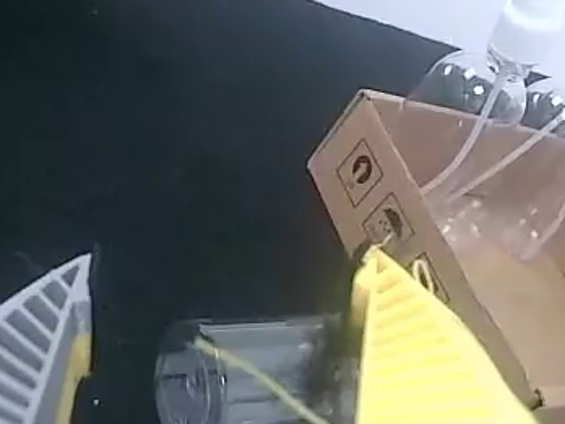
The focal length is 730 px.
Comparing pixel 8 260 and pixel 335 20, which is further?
pixel 335 20

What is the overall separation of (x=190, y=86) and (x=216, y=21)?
3.11 inches

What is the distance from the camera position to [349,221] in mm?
346

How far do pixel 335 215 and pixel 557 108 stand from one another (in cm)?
11.7

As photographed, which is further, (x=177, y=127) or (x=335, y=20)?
(x=335, y=20)

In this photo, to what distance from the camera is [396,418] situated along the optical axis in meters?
0.097

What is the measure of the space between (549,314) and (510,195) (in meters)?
0.064

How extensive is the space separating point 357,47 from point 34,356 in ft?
1.444

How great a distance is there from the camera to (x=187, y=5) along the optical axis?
0.439 metres

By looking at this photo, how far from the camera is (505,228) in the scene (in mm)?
418

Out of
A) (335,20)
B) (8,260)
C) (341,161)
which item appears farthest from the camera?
(335,20)

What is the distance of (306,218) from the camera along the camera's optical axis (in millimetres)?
358

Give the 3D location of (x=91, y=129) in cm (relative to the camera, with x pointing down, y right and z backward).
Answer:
(-3.7, -8.6, -32.4)

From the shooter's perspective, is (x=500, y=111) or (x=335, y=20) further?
(x=335, y=20)

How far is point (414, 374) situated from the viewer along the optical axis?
106mm

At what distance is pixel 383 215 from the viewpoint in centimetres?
32.8

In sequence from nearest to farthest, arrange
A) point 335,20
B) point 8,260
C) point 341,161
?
point 8,260, point 341,161, point 335,20

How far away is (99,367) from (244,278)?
0.082 metres

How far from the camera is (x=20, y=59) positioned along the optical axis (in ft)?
1.085

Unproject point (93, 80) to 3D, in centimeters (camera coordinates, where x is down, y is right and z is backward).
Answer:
(-6.4, -9.2, -34.7)

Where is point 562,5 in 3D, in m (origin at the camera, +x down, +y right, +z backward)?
(-0.076, 0.102, -0.279)

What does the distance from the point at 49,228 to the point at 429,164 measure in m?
0.191

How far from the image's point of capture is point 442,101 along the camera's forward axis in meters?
0.342
